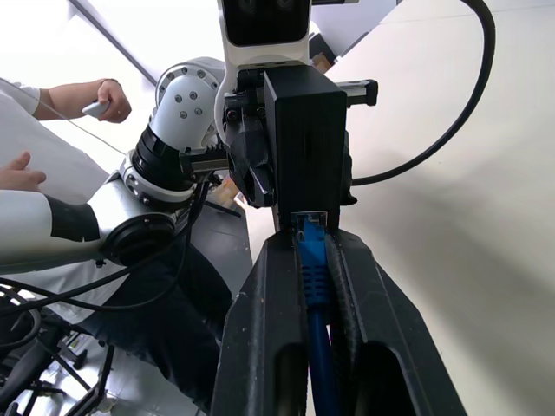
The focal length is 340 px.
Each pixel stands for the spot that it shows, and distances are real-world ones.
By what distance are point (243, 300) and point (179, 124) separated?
0.713 ft

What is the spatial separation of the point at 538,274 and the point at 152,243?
264 millimetres

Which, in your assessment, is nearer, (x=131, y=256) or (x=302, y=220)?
(x=302, y=220)

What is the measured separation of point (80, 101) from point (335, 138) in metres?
0.924

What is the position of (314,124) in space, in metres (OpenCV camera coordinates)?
(0.011, -0.022, 0.089)

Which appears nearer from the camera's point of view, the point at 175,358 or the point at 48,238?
the point at 48,238

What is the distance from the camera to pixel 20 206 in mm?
239

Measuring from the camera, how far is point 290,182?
3.77 inches

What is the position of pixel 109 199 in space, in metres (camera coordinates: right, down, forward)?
(-0.134, -0.006, 0.280)

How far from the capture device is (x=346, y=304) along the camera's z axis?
0.065 metres

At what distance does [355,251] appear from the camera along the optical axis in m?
0.078

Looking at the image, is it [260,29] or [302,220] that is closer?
[302,220]

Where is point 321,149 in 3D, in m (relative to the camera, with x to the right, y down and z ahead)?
(0.013, -0.016, 0.092)

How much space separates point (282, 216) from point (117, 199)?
0.222m

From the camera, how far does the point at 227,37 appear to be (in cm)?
14.9

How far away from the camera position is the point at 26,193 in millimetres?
250

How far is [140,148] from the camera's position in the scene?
0.280 m

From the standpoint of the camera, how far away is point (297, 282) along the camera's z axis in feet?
0.222

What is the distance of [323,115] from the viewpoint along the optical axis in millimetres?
88

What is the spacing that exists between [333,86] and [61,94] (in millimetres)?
941

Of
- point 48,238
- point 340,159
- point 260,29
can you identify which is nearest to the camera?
point 340,159

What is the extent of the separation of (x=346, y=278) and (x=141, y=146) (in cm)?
25.1

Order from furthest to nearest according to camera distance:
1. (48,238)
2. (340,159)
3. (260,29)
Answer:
(48,238)
(260,29)
(340,159)
